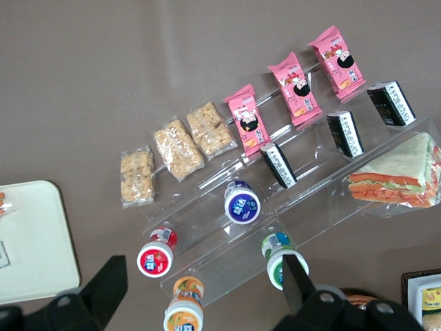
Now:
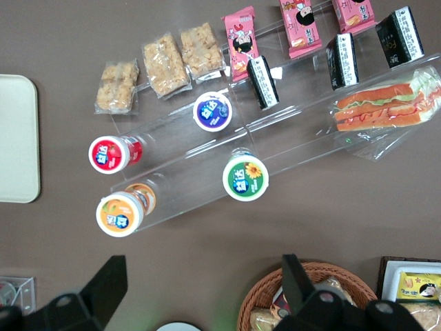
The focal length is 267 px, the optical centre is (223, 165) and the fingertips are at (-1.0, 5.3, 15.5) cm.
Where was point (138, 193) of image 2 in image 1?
[192, 293]
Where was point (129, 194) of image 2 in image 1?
[188, 302]
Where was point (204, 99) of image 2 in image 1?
[233, 197]
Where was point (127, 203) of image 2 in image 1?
[189, 313]
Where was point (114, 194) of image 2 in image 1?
[176, 305]
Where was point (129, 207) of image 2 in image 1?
[192, 316]
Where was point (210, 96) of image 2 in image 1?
[238, 193]
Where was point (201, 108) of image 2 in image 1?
[232, 206]
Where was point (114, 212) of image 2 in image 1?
[180, 322]
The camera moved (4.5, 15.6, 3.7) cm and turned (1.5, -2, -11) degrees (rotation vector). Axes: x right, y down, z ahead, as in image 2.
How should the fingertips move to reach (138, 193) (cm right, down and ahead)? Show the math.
In image 1: (192, 293)
Lens distortion: small
Corrected for the turn = (192, 293) rotated by (-1.5, 2, 11) degrees = (176, 294)
Parallax in y = 294 - 193 = 101 px
Pixels from centre = 294 - 165 = 129 px
Depth = (focal length * move down - pixels from centre * move ahead) / parallax = (267 * 15.6 - 129 * 3.7) / 101 = (4165.2 - 477.3) / 101 = 3687.9 / 101 = 36.5 cm
Right of the camera ~ -11.8 cm
Down from the camera ~ 3.8 cm
Offset = (right, down, depth) - fingertips = (-11.8, 3.8, 36.5) - (-1.0, 5.3, 15.5) = (-10.8, -1.5, 21.0) cm
Is that point where the fingertips would close? no
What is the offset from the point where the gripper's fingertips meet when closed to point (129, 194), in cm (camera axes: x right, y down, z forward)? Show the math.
In image 1: (188, 302)
Lens distortion: small
Corrected for the turn = (188, 302) rotated by (-1.5, 2, 11) degrees = (171, 302)
Parallax in y = 302 - 194 = 108 px
Pixels from centre = 302 - 165 = 137 px
Depth = (focal length * move down - pixels from centre * move ahead) / parallax = (267 * 15.6 - 137 * 3.7) / 108 = (4165.2 - 506.9) / 108 = 3658.3 / 108 = 33.9 cm
Right of the camera = (x - centre x) * depth / focal length = (129 - 223) * 33.9 / 267 = -11.9 cm
Down from the camera = (y - centre y) * depth / focal length = (194 - 165) * 33.9 / 267 = 3.7 cm
Offset = (right, down, depth) - fingertips = (-11.9, 3.7, 33.9) - (-1.0, 5.3, 15.5) = (-10.9, -1.6, 18.4) cm
Is that point where the fingertips would close? no
